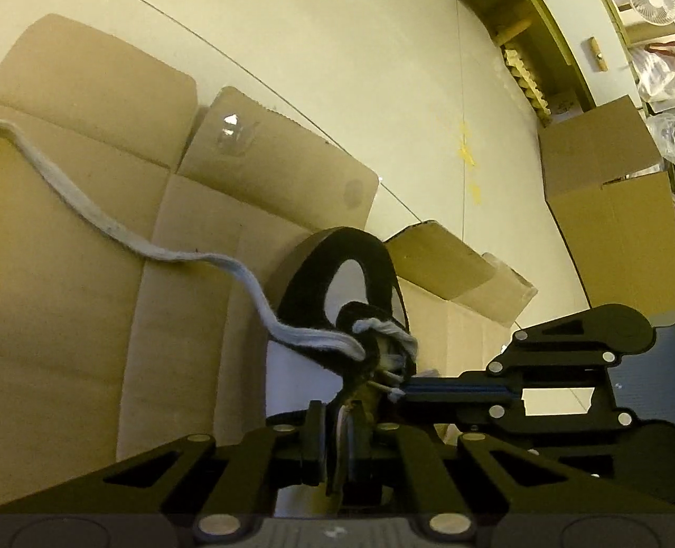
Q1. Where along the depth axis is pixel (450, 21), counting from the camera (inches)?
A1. Around 28.4 in.

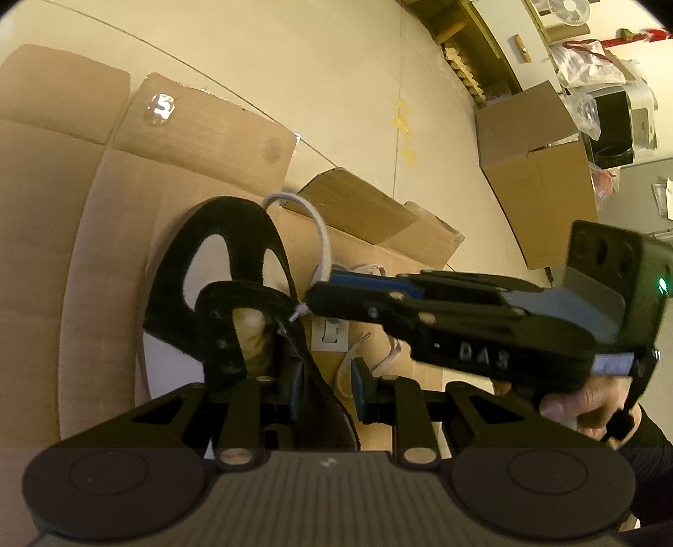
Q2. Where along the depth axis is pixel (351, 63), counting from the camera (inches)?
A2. Around 15.8 in.

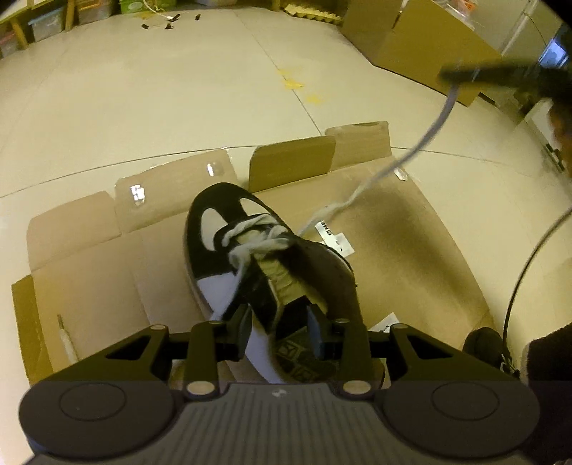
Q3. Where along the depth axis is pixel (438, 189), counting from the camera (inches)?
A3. Around 17.2 in.

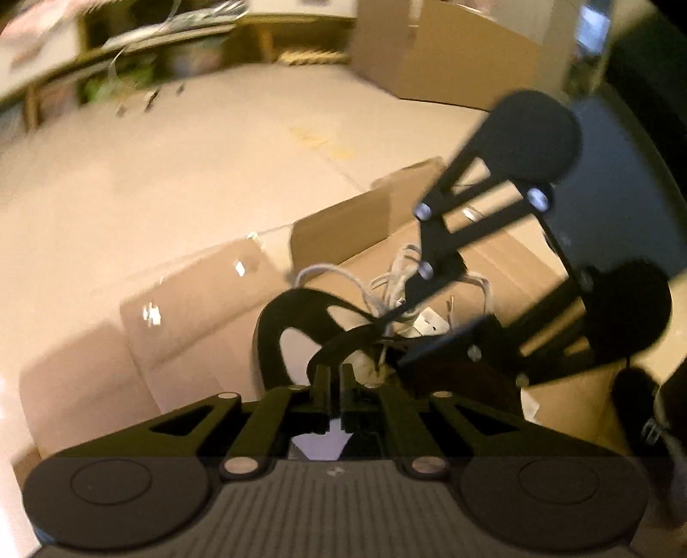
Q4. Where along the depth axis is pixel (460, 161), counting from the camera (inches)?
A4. Around 5.0 in.

